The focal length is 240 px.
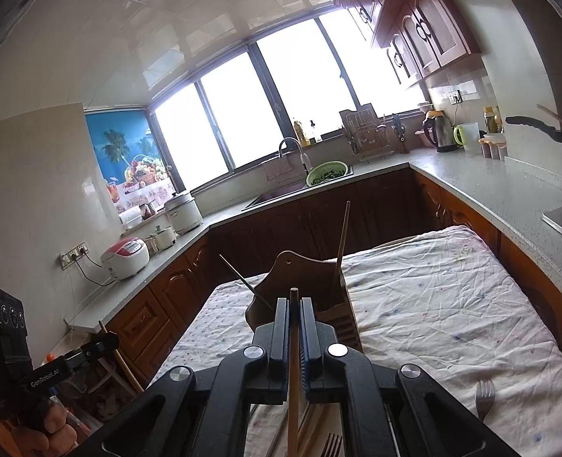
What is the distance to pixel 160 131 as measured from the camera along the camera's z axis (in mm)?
2304

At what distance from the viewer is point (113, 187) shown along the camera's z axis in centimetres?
167.9

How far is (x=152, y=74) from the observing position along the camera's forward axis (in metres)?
1.639

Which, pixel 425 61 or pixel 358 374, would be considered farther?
pixel 425 61

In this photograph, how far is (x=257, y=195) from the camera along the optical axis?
84.17 inches

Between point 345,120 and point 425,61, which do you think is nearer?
point 425,61

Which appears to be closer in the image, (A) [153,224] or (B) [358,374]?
(B) [358,374]

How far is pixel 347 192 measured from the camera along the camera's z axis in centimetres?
137.6

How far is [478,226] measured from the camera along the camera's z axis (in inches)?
20.67

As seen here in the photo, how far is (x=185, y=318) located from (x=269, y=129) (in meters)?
1.730

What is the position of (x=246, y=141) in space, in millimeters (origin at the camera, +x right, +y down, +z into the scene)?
(-339, -839, 2200)

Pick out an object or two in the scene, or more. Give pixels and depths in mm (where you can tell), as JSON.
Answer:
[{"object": "lighter wooden chopstick", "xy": [293, 388]}, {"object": "holder", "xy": [317, 283], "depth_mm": 352}]

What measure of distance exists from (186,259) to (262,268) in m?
0.573

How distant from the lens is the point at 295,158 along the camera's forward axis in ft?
6.267

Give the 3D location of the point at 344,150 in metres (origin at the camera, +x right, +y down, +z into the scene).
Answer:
(0.494, -0.621, 1.775)

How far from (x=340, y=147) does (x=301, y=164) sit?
34.2 cm

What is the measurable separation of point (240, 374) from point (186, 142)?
8.756 feet

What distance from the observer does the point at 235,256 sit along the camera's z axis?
1763 mm
